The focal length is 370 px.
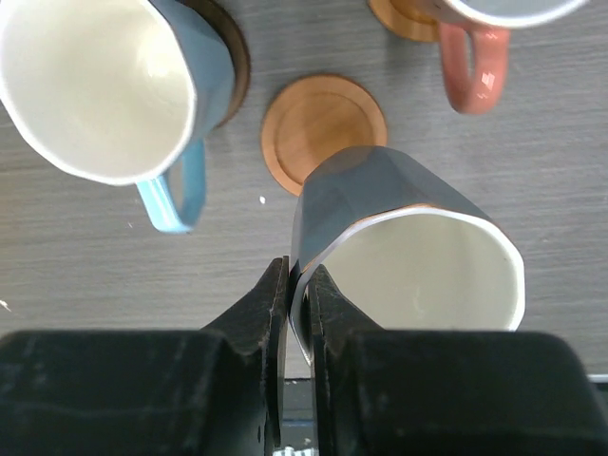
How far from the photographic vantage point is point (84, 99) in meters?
0.171

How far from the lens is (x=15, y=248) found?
322mm

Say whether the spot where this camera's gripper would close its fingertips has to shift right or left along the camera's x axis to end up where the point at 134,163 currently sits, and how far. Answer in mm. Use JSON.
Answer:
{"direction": "left", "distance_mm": 73}

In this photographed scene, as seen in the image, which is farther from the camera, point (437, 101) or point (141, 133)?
point (437, 101)

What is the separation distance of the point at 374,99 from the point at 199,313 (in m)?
0.237

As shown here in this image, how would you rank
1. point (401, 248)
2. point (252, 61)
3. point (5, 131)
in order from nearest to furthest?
point (401, 248) → point (252, 61) → point (5, 131)

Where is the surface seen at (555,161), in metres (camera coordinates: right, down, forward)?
(0.179, -0.047, 0.264)

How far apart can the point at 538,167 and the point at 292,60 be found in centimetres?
19.1

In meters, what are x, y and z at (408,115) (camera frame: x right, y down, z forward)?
(0.071, -0.078, 0.256)

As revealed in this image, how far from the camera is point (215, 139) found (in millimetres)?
272

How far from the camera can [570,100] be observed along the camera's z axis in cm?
24.6

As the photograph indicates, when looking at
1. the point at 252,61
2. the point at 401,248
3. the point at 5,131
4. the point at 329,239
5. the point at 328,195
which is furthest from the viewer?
the point at 5,131

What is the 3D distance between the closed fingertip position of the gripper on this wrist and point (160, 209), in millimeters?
79

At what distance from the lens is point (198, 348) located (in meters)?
0.037

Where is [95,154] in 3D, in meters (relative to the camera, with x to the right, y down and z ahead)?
(-0.094, -0.033, 0.165)

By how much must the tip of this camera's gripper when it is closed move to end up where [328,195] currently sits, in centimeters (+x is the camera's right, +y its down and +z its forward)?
(1.2, -3.2, 0.7)

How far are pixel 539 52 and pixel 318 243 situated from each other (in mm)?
217

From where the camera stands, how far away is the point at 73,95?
168mm

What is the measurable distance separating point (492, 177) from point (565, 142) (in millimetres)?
52

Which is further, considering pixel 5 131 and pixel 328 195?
pixel 5 131

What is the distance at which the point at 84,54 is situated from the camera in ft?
0.551

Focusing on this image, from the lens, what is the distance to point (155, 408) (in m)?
0.030

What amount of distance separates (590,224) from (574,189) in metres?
0.034

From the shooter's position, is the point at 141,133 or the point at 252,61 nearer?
the point at 141,133

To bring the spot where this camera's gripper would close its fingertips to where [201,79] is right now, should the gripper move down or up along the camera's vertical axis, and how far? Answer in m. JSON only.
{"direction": "up", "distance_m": 0.082}

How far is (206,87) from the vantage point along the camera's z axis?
0.541 feet
